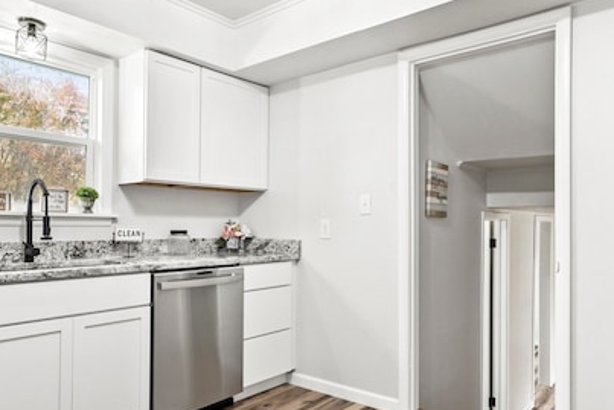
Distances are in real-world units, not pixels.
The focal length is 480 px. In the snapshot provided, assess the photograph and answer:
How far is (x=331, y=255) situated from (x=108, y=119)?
164 centimetres

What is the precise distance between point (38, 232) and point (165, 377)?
105 centimetres

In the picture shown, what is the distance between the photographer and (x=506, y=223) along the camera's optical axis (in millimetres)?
4011

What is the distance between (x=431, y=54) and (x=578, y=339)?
167 centimetres

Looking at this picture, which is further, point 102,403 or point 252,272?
point 252,272

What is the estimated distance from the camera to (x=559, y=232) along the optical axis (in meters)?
2.26

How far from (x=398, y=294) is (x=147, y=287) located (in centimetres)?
142

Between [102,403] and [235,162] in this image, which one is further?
[235,162]

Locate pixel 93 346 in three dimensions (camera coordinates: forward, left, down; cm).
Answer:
(223, 100, 67)

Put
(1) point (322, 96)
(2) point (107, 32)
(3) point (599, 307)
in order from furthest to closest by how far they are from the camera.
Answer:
(1) point (322, 96) → (2) point (107, 32) → (3) point (599, 307)

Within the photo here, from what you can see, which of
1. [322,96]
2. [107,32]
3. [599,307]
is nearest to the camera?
[599,307]

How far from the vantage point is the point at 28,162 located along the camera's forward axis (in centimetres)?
275

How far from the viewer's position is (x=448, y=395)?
3.31 metres

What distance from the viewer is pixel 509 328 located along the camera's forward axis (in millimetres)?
3841

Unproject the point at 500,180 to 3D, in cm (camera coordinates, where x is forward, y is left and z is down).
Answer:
(381, -153, -18)

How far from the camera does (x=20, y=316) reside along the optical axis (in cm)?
199

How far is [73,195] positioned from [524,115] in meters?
2.76

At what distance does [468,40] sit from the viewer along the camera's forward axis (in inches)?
104

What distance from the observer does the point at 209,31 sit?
3.18 m

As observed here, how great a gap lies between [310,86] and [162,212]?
1.32 meters

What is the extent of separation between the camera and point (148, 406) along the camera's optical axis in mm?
2438

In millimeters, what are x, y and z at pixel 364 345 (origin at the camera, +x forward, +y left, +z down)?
(2972, -365, 887)

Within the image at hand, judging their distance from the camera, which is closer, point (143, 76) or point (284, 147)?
point (143, 76)
